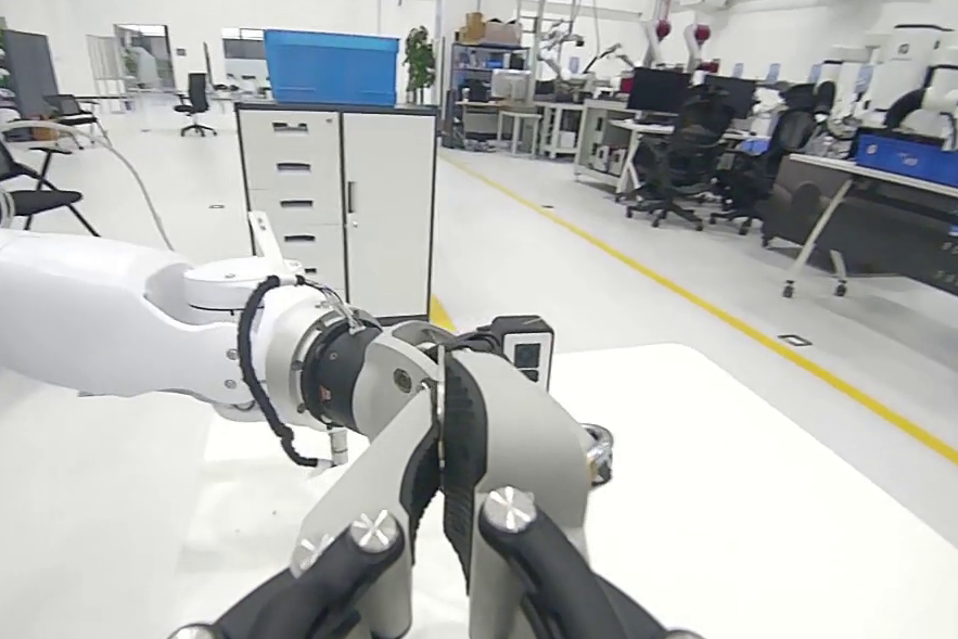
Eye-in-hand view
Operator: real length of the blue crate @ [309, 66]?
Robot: About 0.47 metres.
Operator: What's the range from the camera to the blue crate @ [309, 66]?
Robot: Roughly 1.83 metres from the viewpoint.
